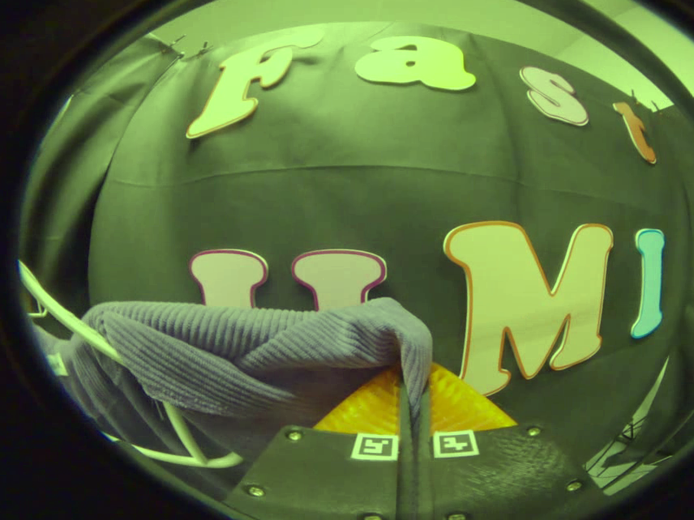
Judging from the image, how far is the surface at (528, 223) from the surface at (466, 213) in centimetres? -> approximately 10.3 cm
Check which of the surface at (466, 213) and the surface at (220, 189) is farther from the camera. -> the surface at (220, 189)
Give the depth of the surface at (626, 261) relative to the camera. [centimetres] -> approximately 28.2 cm
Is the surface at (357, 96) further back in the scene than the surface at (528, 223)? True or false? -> true
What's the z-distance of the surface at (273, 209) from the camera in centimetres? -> approximately 35.1 cm
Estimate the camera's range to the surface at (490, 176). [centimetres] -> approximately 31.6 cm
